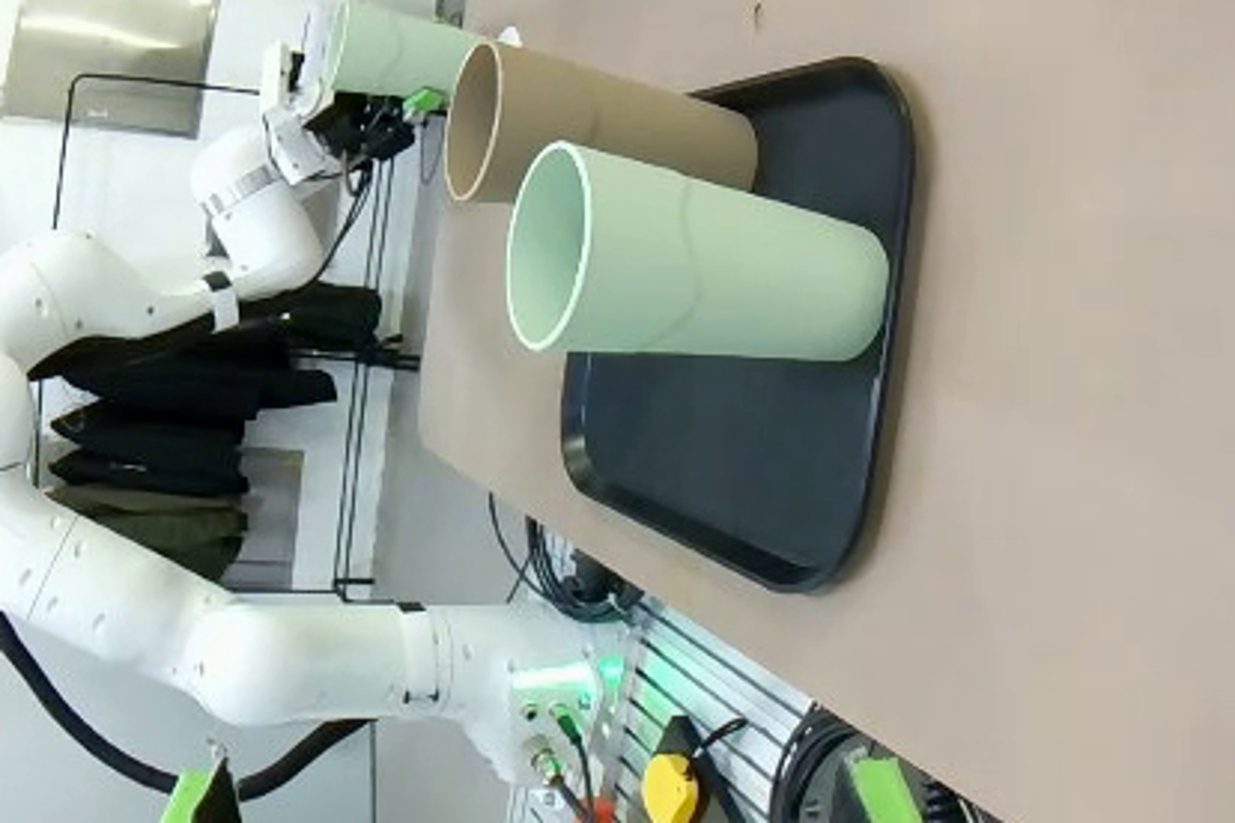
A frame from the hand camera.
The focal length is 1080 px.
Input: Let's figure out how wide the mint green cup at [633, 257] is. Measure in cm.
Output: Roughly 7.3 cm.
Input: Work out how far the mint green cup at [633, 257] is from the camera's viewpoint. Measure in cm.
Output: The camera is 41.0 cm from the mint green cup at [633, 257].
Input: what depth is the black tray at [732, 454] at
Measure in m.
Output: Approximately 0.594 m.
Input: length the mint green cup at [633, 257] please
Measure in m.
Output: around 0.173 m
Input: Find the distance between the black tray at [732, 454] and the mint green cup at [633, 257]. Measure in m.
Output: They're about 0.211 m apart.
